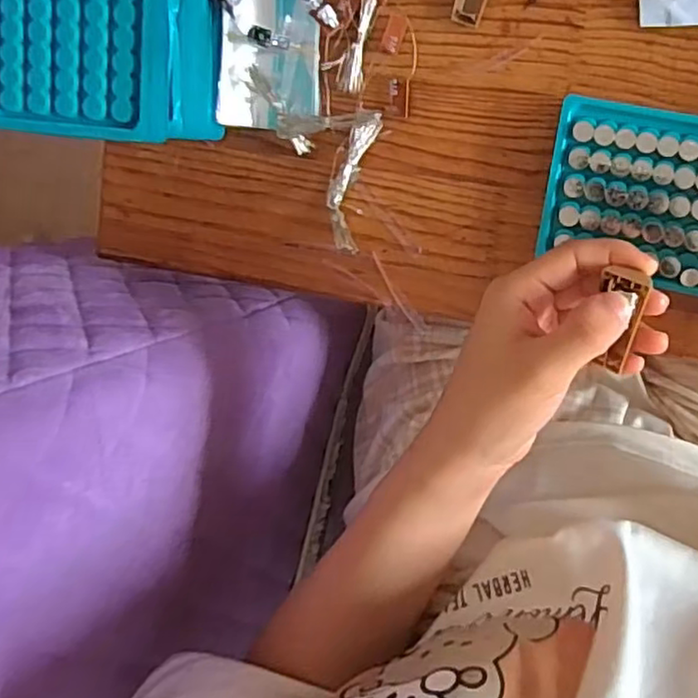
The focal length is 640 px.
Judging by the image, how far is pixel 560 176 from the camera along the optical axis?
0.33 m

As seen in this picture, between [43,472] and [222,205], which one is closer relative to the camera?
[43,472]

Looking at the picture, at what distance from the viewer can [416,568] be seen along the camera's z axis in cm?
33.1

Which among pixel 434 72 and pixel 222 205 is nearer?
pixel 434 72

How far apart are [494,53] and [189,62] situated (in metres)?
0.17

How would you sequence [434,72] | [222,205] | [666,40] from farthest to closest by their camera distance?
1. [222,205]
2. [434,72]
3. [666,40]

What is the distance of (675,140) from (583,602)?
229 mm

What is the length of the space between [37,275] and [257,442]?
0.17 metres

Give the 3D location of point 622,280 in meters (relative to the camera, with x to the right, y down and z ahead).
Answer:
(0.114, -0.028, 0.248)

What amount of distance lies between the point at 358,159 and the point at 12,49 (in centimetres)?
17.6

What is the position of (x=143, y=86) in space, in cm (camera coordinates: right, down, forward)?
(-9.5, -13.0, 32.8)

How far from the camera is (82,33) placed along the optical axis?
0.33 meters

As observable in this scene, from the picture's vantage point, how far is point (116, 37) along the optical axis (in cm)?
32.8

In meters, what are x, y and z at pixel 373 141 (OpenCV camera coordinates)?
(0.016, -0.125, 0.374)

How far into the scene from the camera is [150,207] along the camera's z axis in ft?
1.44

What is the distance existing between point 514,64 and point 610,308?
172 millimetres

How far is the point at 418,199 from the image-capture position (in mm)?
377

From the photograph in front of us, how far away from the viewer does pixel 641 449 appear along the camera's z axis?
370 mm

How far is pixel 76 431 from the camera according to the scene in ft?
1.06

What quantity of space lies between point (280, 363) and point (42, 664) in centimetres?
17.9

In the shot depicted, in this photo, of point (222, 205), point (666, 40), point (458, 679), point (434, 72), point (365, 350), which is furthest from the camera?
point (365, 350)

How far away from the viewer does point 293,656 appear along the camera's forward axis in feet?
1.16

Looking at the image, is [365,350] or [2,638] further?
[365,350]
